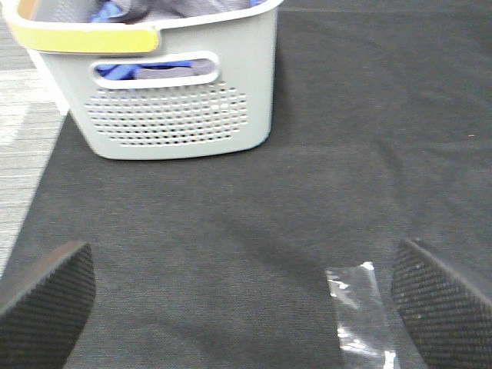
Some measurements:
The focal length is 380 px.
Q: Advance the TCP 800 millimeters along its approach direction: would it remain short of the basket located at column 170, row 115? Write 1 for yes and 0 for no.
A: 0
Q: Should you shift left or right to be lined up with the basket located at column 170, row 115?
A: left
